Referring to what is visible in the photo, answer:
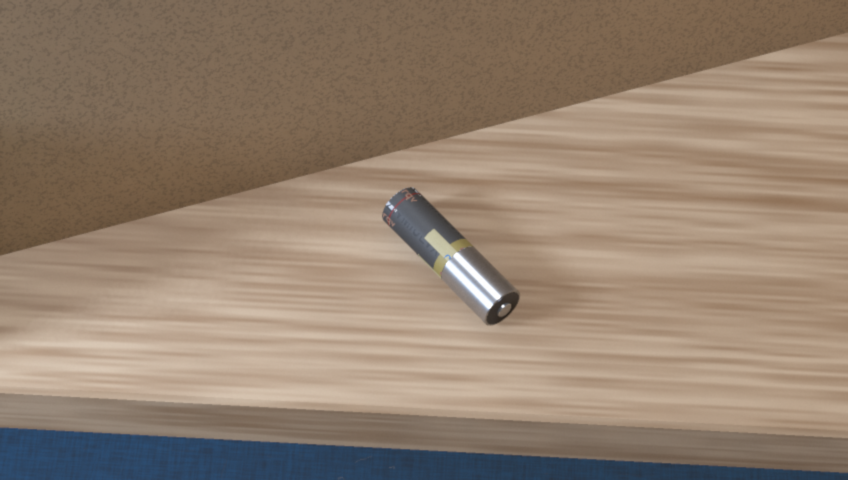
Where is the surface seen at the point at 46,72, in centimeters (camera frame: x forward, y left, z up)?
(80.1, 13.8, 6.1)

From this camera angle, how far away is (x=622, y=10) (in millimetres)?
885

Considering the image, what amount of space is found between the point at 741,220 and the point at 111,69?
0.263 m

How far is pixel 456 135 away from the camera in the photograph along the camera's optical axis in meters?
0.914

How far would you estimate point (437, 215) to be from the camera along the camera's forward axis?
869mm

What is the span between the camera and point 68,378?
0.843 meters

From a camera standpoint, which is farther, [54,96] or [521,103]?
[521,103]

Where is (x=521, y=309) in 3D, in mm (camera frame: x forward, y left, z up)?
(863, -39, -27)

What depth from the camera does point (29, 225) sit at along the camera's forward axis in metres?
0.868

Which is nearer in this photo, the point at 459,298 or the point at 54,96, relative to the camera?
the point at 54,96

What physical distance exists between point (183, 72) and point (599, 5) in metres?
0.172

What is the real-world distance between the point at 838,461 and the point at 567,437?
0.106 metres

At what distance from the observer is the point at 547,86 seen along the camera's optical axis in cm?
90.8

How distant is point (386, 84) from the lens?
872 mm

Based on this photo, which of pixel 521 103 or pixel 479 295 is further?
pixel 521 103

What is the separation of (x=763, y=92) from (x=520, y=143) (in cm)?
10.8

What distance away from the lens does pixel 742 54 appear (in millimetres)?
936

